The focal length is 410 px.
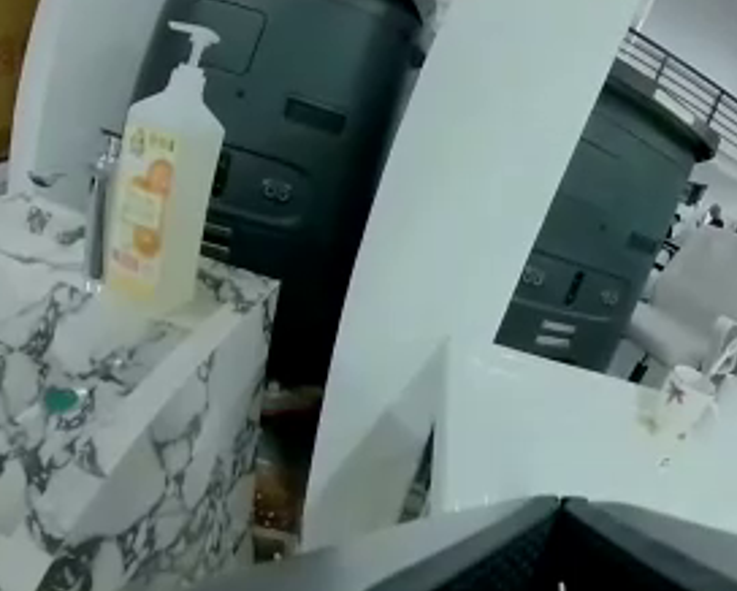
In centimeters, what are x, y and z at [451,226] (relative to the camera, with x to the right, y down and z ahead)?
(10.1, -8.9, 51.6)

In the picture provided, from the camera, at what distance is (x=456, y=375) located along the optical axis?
485 mm

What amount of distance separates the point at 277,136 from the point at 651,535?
86.8 centimetres

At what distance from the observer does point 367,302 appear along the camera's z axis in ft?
1.88

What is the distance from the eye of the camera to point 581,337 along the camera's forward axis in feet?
2.93

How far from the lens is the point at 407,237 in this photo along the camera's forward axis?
1.743ft

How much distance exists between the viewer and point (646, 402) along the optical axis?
508mm

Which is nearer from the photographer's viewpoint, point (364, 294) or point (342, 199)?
point (364, 294)

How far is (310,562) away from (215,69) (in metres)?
0.90

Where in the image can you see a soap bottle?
[161, 180]

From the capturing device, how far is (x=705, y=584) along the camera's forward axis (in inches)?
1.74

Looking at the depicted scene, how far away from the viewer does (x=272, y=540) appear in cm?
79.9

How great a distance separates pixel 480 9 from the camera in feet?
1.37

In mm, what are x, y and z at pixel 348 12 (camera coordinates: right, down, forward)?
(-76, -529, 729)

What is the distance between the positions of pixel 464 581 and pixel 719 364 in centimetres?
62.8

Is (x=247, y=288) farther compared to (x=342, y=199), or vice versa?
(x=342, y=199)

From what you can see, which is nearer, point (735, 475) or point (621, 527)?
point (621, 527)

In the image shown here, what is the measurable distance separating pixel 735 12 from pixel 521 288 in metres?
6.83
